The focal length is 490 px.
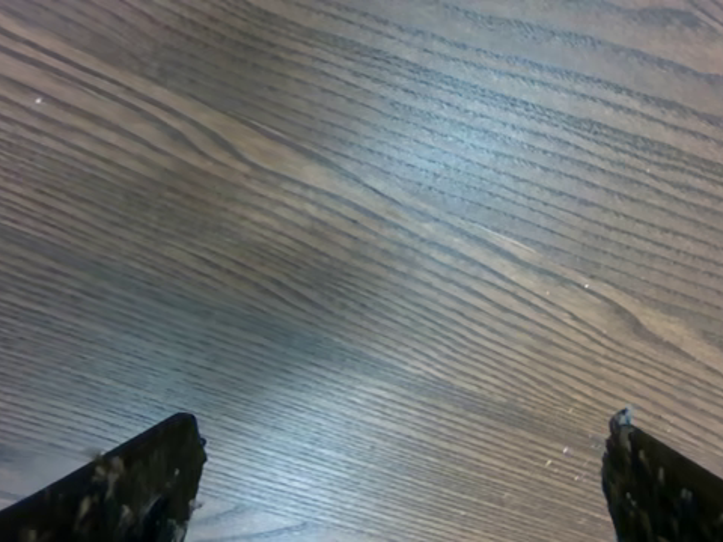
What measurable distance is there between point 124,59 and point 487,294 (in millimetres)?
169

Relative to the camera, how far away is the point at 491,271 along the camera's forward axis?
0.213 meters

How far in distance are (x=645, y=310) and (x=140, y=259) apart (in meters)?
0.226

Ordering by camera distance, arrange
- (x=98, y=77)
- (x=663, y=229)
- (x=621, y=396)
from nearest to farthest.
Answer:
(x=98, y=77) < (x=663, y=229) < (x=621, y=396)

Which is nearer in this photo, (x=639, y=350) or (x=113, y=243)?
(x=113, y=243)

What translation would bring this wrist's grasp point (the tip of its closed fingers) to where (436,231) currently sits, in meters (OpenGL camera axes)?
(0.023, 0.051, -0.112)

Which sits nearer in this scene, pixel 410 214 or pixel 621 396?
pixel 410 214

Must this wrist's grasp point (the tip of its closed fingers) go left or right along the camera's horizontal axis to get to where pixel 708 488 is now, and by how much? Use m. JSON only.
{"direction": "right", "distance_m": 0.039}

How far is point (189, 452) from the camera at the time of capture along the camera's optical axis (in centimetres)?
9.4

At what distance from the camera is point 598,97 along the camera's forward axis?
0.198m

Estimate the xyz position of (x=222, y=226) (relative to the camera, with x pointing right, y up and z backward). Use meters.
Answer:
(-0.055, 0.018, -0.201)

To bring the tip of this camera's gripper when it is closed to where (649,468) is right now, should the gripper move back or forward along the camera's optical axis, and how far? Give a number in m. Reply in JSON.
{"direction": "back", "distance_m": 0.021}

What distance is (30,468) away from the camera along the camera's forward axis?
0.220 metres

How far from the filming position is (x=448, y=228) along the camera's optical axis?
0.207 meters

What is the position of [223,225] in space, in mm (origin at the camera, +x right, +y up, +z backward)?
(-54, 18, -200)

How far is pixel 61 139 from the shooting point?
0.189 m

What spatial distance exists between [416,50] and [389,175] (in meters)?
0.049

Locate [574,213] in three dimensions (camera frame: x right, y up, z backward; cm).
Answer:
(9.5, 2.6, -20.9)

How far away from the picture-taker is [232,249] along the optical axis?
8.00 inches

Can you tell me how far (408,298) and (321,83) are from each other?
94mm

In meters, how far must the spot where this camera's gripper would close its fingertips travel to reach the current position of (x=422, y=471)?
0.156

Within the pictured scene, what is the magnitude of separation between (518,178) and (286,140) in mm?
97

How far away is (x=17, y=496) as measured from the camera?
22.3 cm

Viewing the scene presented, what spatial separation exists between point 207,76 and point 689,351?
9.98 inches

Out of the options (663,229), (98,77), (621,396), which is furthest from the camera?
(621,396)

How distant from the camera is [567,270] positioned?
21.6 centimetres
